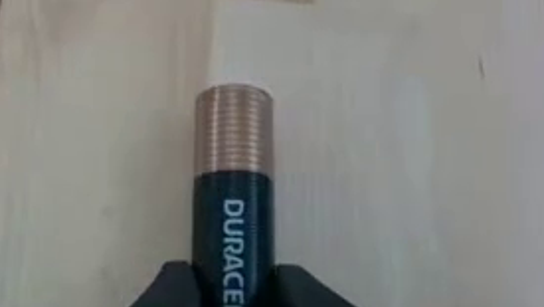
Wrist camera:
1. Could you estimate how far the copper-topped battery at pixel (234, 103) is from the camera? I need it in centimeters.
The estimated depth of the copper-topped battery at pixel (234, 103) from the camera is 11.2 centimeters.
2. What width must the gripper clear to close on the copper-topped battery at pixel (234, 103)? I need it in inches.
The breadth of the copper-topped battery at pixel (234, 103) is about 0.5 inches.
